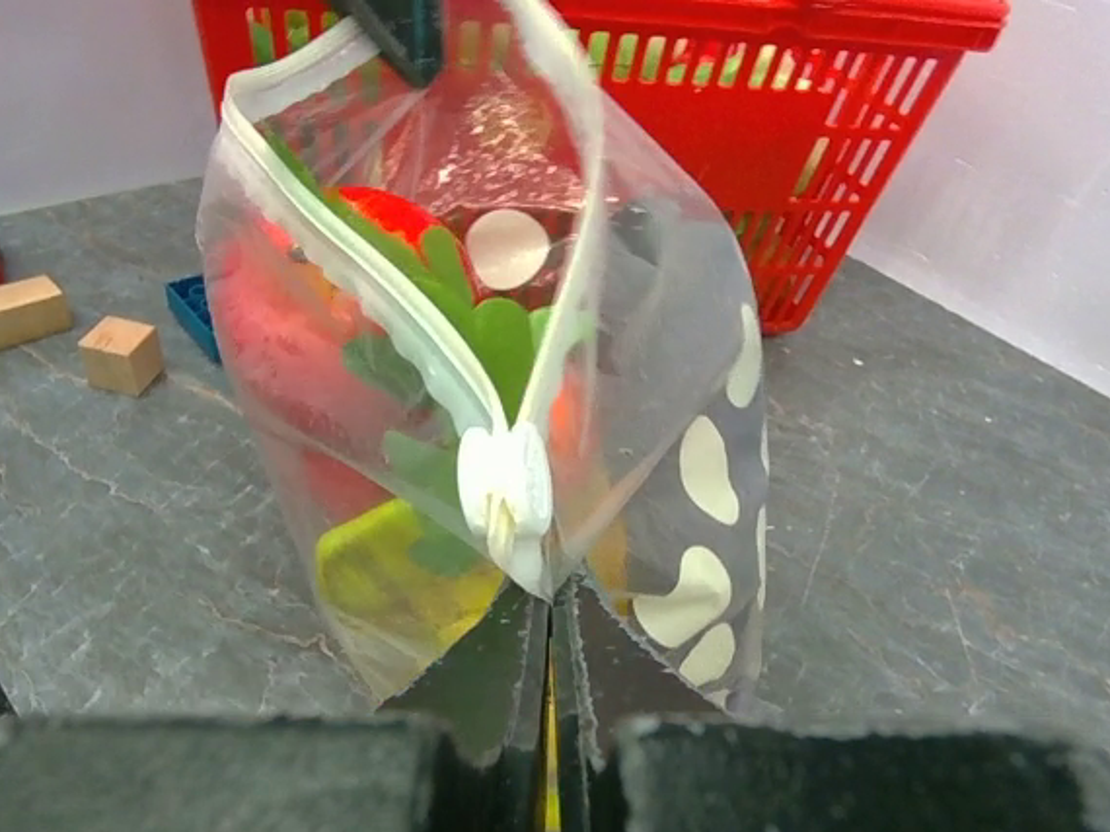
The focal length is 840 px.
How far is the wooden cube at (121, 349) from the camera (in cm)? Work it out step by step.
Actual size ≈ 4.0 cm
Edges: (113, 389), (129, 319)
Size in the image = √((129 − 113)² + (389 − 319)²) = 72 px
Depth = focal length × actual size / size in the image = 840 × 4.0 / 72 = 46.7 cm
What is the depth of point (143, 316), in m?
0.524
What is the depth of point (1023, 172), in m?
0.658
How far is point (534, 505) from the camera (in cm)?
12.1
